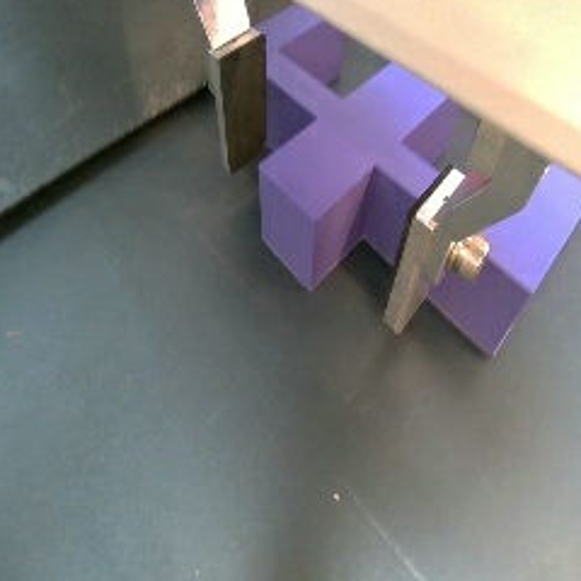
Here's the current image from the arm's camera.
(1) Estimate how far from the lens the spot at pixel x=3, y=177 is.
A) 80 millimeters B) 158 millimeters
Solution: B
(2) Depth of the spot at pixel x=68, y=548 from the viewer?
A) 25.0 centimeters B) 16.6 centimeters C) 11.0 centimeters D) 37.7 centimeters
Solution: C
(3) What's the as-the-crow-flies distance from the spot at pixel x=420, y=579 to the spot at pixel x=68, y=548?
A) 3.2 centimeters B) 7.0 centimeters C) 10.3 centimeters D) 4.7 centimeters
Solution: C
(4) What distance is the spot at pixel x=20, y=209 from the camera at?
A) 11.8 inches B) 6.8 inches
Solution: B
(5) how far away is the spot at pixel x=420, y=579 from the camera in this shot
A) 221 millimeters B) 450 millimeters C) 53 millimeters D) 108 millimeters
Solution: D
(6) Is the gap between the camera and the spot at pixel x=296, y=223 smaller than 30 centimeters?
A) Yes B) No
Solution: A
